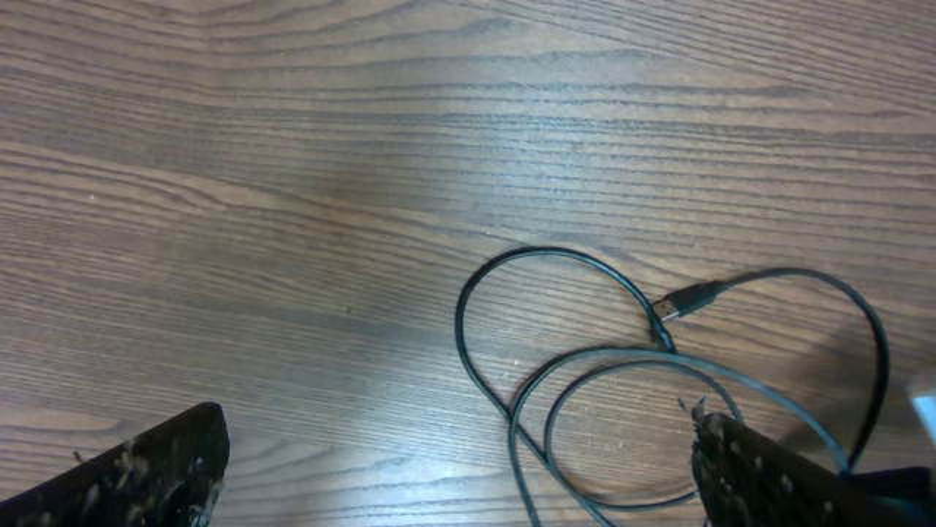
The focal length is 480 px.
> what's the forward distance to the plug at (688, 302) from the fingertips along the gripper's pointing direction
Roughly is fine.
193 millimetres
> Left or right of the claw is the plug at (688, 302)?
Right
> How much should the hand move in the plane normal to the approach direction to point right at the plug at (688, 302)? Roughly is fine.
Right 141 millimetres, down 84 millimetres
